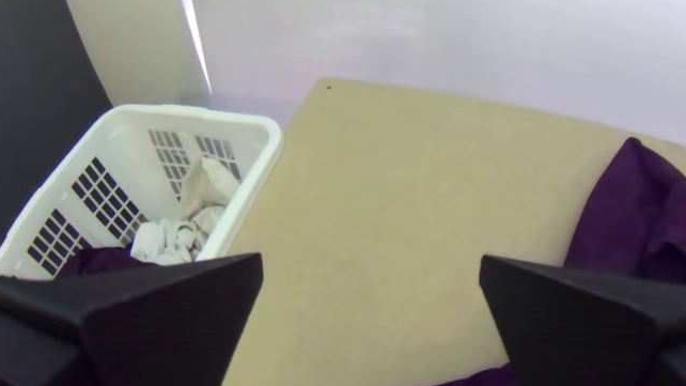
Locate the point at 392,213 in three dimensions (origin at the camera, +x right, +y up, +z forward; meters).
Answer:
(0.053, -0.022, 0.390)

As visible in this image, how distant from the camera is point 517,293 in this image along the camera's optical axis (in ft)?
0.28

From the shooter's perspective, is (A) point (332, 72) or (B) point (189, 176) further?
(A) point (332, 72)

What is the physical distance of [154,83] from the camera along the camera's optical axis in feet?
3.12

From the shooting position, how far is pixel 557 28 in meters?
0.47

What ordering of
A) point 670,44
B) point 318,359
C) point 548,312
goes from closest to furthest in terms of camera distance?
point 548,312 < point 318,359 < point 670,44

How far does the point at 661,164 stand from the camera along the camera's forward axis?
0.33 metres

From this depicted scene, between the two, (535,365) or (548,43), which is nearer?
(535,365)

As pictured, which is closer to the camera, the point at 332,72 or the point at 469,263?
the point at 469,263

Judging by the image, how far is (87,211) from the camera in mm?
562

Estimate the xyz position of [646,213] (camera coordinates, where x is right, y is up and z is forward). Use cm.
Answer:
(32.7, -2.8, 30.0)

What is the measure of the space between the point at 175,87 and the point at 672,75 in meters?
1.16

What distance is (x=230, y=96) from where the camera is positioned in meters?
0.86

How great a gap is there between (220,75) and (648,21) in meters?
0.89

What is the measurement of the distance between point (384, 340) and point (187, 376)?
26.0 cm

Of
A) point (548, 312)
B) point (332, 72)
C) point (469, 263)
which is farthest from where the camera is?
point (332, 72)

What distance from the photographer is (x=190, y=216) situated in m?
0.64

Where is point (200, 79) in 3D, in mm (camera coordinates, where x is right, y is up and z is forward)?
(-371, 285, 867)

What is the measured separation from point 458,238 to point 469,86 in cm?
36.9

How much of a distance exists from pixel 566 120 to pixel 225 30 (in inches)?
26.70

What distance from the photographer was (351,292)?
33.6cm

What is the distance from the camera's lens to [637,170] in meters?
0.34

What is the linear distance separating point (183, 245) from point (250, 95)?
397 mm
